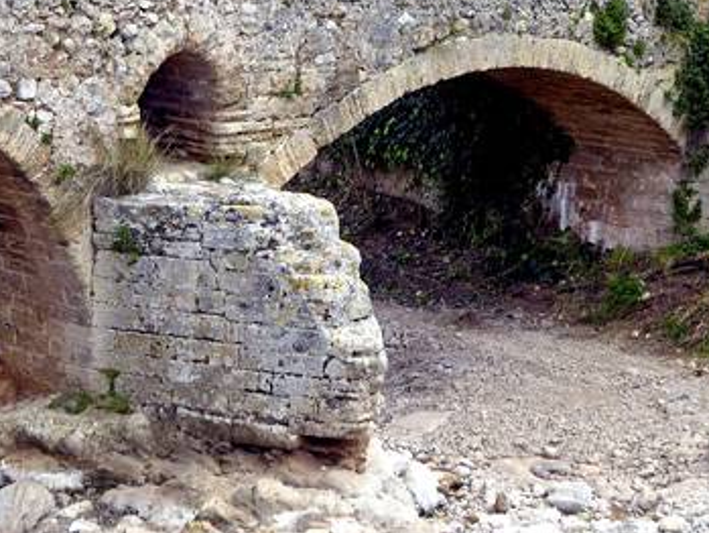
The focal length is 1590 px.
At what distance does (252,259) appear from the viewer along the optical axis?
35.3 ft

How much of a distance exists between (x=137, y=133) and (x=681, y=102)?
6.43m

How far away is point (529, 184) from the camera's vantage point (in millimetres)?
16942

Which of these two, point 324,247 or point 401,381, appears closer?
point 324,247

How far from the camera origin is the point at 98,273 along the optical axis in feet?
36.8

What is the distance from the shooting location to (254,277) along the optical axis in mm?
10769

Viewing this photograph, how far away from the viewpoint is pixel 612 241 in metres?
16.3

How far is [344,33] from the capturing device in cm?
1241

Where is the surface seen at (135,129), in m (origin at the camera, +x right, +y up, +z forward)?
(-1.55, 0.97, 11.17)

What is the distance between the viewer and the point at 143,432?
1109 cm

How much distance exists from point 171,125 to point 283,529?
11.1 ft

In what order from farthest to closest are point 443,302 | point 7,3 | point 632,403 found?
point 443,302
point 632,403
point 7,3

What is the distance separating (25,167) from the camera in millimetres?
10576

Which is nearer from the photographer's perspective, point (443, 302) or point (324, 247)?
point (324, 247)

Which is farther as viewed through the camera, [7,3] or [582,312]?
[582,312]

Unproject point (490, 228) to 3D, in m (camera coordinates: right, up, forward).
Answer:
(1.43, 0.40, 17.02)

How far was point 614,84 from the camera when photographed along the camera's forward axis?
49.0ft

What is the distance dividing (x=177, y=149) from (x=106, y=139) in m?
1.04

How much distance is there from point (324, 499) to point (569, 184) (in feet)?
22.8

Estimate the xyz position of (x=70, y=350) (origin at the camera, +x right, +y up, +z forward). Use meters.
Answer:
(-2.07, -0.62, 11.46)

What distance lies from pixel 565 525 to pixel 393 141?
7.78m

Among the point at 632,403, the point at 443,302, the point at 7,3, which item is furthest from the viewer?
the point at 443,302

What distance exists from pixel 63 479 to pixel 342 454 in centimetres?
192
